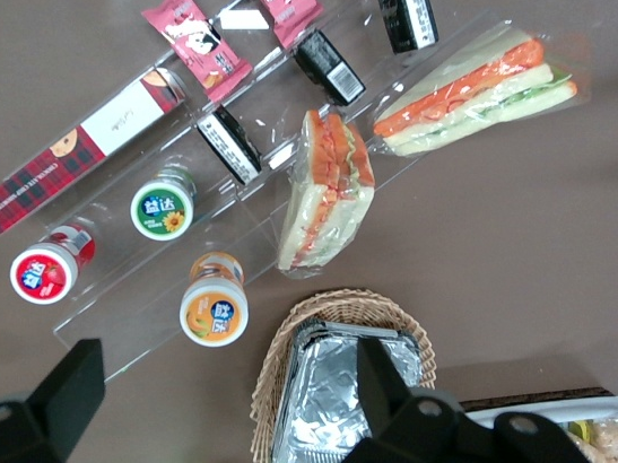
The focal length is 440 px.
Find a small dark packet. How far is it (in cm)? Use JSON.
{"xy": [318, 57], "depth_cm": 39.5}
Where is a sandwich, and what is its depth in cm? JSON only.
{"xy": [498, 79], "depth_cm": 31.8}
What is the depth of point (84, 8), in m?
0.51
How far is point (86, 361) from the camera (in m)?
0.12
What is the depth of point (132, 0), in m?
0.51
